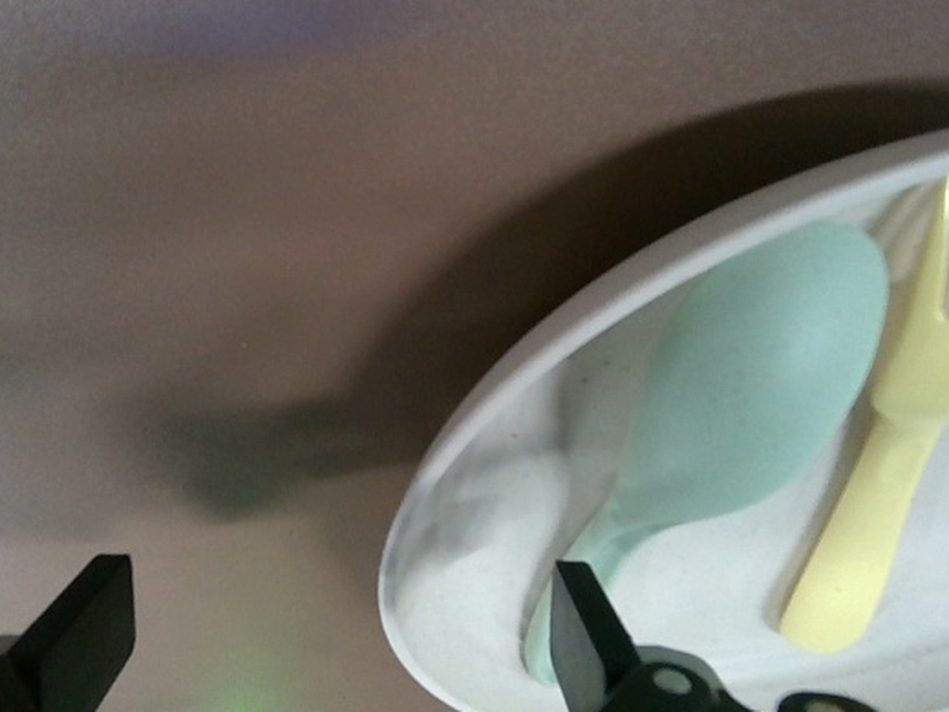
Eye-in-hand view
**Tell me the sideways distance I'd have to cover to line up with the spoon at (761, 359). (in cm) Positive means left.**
-7

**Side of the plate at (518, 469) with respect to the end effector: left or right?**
right

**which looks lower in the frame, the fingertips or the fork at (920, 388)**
The fingertips

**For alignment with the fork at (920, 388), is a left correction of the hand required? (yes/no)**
No

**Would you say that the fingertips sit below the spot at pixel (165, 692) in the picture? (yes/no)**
No

